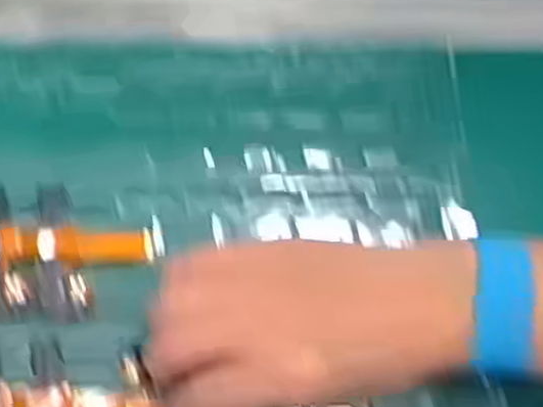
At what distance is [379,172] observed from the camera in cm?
45.6

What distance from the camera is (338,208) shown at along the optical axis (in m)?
0.46

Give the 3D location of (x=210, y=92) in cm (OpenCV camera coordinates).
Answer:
(-3.7, -6.5, 47.0)

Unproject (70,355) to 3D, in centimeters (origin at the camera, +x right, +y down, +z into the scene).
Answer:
(-10.2, 7.8, 39.2)

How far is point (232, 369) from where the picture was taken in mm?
349

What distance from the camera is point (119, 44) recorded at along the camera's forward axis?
440 millimetres

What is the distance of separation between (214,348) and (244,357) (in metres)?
0.01

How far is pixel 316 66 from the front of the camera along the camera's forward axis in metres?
0.47

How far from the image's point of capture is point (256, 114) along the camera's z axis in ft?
1.58

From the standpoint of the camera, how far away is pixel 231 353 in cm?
34.6

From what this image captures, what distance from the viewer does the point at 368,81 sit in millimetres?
478

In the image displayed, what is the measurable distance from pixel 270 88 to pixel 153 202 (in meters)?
0.10

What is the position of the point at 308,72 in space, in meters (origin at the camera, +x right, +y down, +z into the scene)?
(0.018, -0.076, 0.474)

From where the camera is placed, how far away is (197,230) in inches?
17.40
